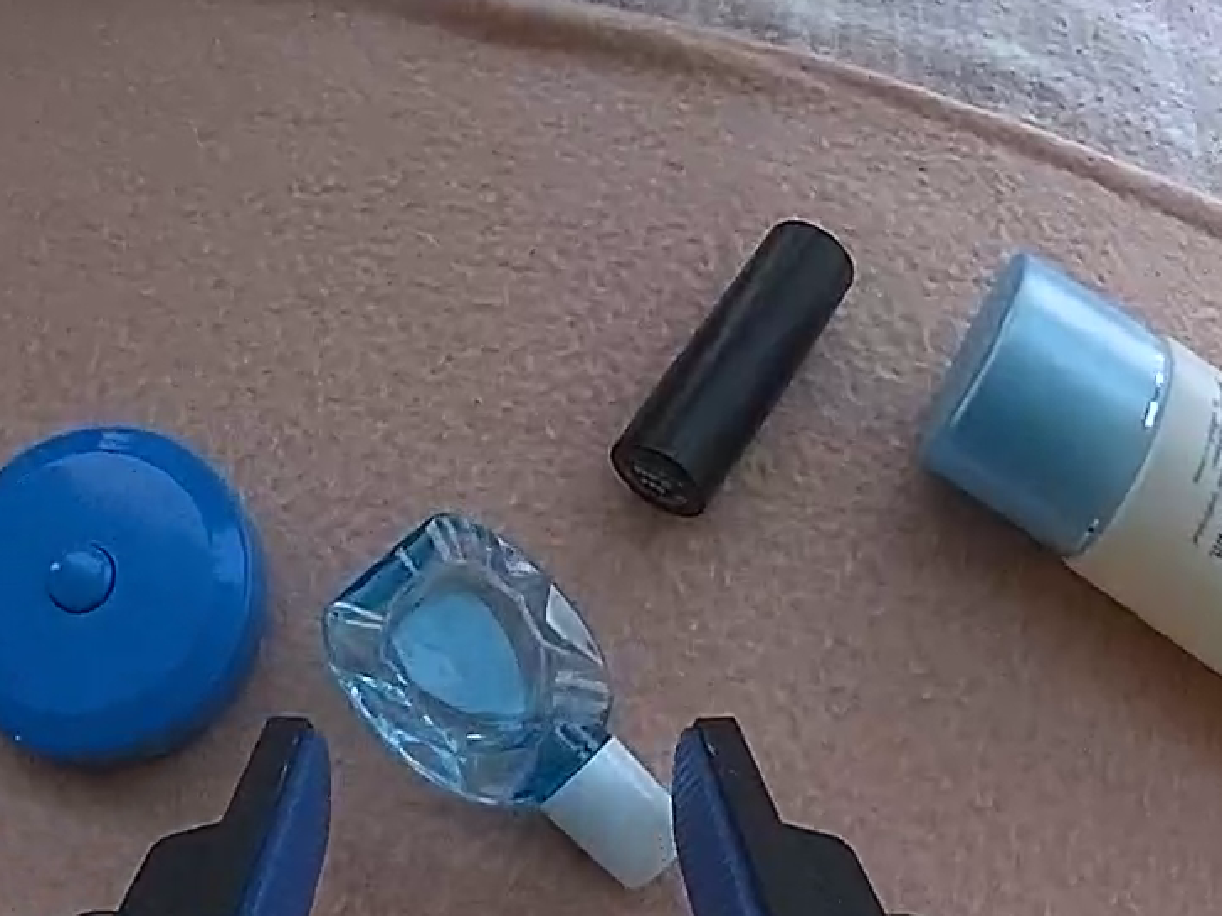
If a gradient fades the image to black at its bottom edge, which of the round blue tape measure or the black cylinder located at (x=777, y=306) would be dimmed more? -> The round blue tape measure
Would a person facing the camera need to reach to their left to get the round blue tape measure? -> No
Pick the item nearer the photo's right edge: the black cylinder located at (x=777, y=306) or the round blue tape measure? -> The black cylinder
